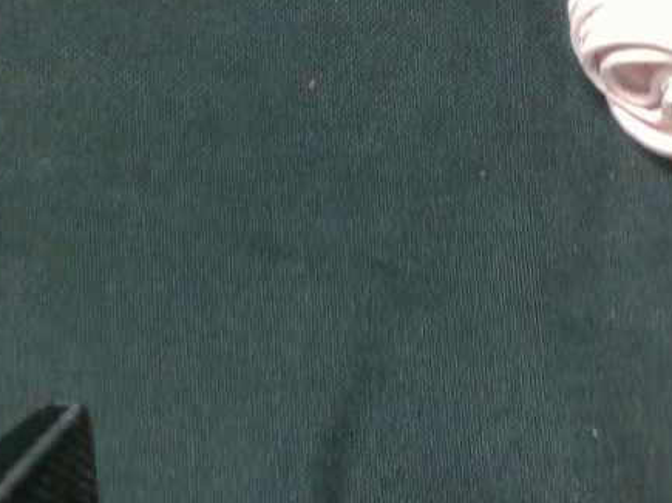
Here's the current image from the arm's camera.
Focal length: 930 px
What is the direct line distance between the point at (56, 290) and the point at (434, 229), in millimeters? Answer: 135
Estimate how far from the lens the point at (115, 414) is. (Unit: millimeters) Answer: 329
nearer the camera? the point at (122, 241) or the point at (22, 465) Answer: point at (22, 465)
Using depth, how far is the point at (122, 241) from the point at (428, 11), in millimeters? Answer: 139
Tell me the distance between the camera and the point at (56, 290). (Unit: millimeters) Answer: 334
